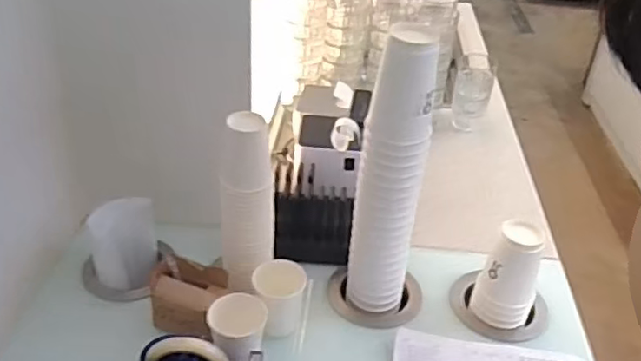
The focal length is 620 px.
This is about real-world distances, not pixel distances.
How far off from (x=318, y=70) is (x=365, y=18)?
14.2 cm

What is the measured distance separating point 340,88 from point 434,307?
46.4 centimetres

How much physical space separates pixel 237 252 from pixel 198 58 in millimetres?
355

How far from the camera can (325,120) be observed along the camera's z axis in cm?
111.5

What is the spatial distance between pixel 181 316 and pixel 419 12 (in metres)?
0.775

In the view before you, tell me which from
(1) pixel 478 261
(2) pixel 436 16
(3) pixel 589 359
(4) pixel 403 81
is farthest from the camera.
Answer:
(2) pixel 436 16

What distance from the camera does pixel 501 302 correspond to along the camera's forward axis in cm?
90.7

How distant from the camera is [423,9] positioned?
1.269 metres

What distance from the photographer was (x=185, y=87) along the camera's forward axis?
1.057 metres

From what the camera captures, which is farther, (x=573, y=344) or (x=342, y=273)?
(x=342, y=273)

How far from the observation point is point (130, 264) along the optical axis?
3.102 feet

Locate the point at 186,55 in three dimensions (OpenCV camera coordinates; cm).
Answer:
(-22.7, -21.2, 104.7)

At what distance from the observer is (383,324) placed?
0.967 m

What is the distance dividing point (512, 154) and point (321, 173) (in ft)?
1.487

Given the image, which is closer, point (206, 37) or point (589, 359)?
point (589, 359)

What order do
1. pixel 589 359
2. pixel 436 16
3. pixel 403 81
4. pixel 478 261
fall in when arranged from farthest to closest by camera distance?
1. pixel 436 16
2. pixel 478 261
3. pixel 589 359
4. pixel 403 81

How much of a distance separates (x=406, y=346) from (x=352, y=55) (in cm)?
63.7

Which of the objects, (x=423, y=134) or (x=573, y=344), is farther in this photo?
(x=573, y=344)

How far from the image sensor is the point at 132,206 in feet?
3.069

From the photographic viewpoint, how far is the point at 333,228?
1004mm

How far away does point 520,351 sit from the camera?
2.846ft

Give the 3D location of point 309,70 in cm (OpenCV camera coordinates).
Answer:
(-2.2, -22.7, 128.1)

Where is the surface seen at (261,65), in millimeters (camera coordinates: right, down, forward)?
(-125, -246, 1322)
